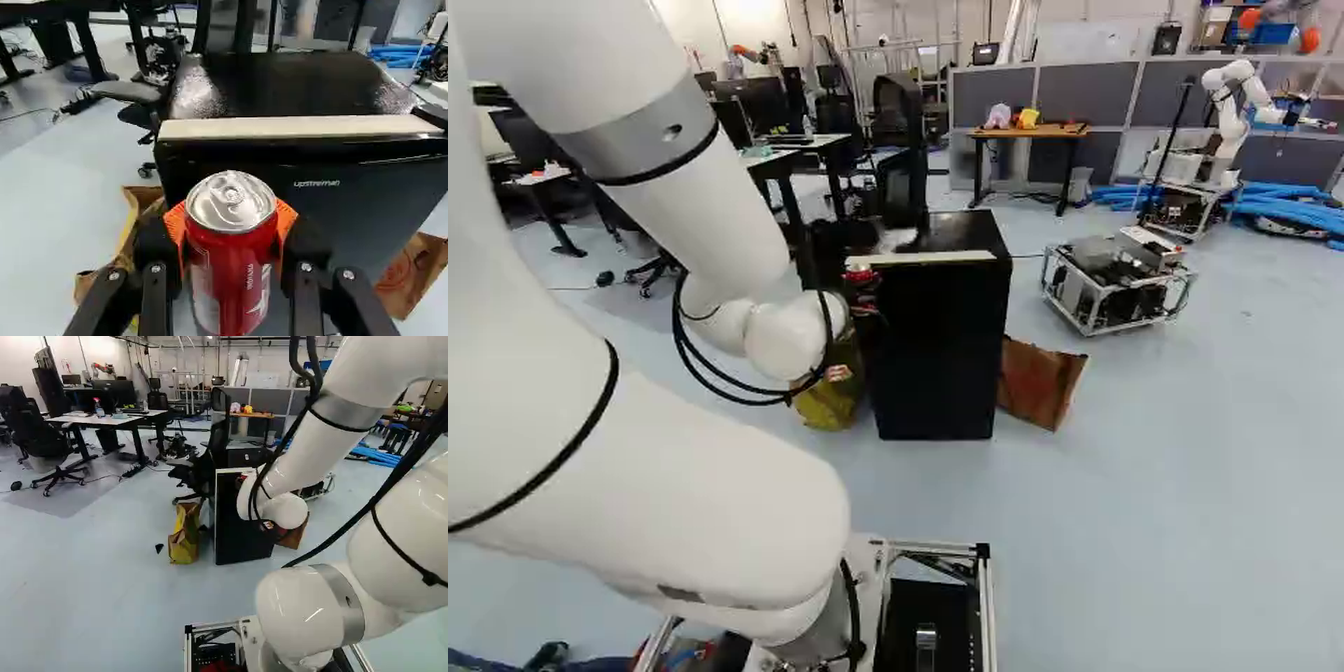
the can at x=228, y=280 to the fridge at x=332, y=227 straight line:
0.36m.
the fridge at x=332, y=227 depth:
0.45m.
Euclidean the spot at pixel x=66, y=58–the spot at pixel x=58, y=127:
1.72m.
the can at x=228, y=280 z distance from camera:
0.15m.
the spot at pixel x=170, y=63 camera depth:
2.34m.
